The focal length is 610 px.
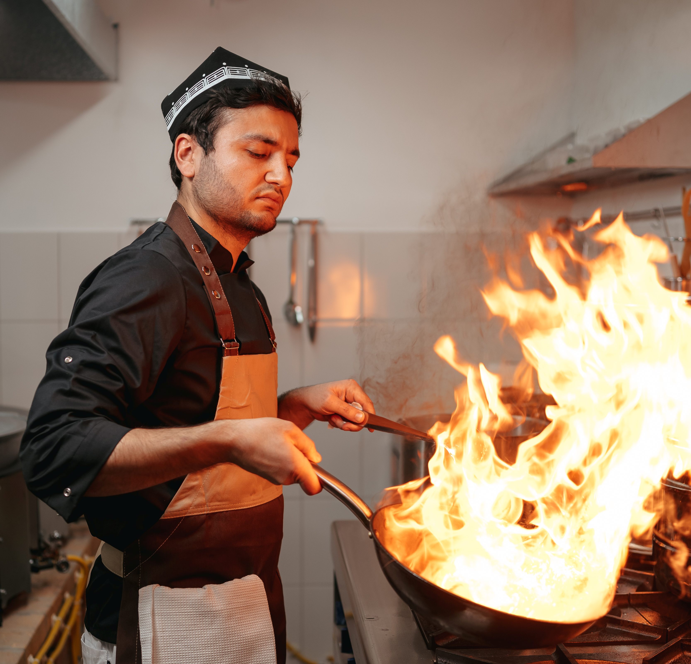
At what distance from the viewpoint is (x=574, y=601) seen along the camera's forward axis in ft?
2.96

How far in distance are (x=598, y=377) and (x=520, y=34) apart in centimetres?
166

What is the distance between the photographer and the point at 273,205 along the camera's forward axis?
123 cm

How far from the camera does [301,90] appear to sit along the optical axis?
232 cm

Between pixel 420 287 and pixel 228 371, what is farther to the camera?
pixel 420 287

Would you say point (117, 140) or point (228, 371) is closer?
point (228, 371)

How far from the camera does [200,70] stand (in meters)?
1.29

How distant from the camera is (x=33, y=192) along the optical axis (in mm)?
2277

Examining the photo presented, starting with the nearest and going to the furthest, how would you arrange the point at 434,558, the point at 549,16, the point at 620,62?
1. the point at 434,558
2. the point at 620,62
3. the point at 549,16

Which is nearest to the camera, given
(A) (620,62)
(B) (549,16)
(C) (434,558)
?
(C) (434,558)

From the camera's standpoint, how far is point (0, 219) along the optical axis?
2277 mm

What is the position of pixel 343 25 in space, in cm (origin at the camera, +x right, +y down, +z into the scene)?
(-1, -117, 232)

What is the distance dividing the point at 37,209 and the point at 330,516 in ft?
5.30

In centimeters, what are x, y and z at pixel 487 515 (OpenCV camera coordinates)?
(25, 32, 106)

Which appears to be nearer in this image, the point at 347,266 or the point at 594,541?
the point at 594,541

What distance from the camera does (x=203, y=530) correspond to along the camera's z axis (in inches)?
41.7

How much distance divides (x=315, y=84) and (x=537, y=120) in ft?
2.87

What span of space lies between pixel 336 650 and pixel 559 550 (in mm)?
910

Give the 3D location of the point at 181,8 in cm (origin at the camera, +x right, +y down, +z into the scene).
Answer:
(-61, -121, 228)

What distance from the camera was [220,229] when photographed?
1.23 metres

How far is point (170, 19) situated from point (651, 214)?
183cm

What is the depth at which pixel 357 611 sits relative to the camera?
115 cm

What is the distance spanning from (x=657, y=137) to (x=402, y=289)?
1067mm
